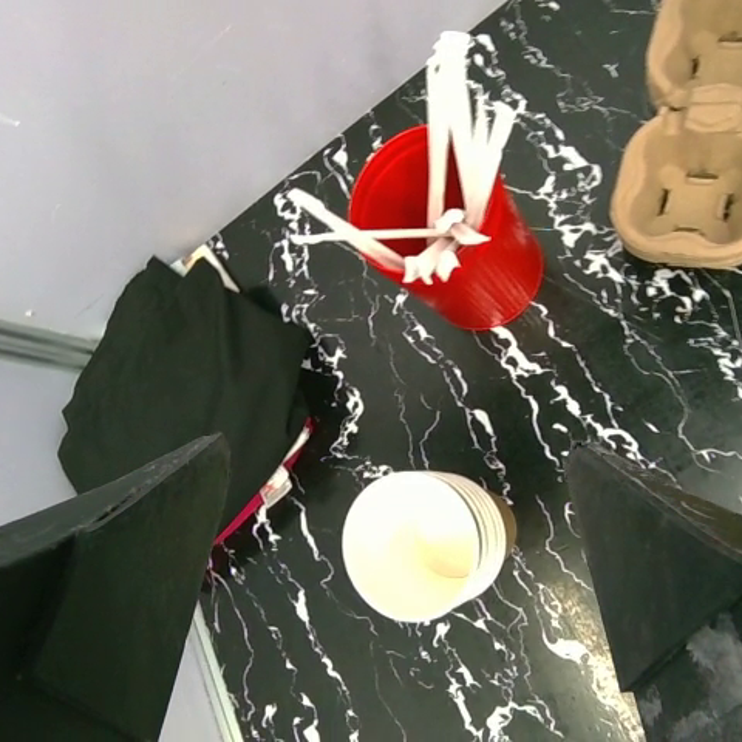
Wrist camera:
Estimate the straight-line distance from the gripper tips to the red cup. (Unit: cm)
30.8 centimeters
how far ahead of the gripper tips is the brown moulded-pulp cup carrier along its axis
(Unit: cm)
32.6 centimeters
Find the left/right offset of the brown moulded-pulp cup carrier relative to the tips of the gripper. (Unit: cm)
22.4 centimeters to the right
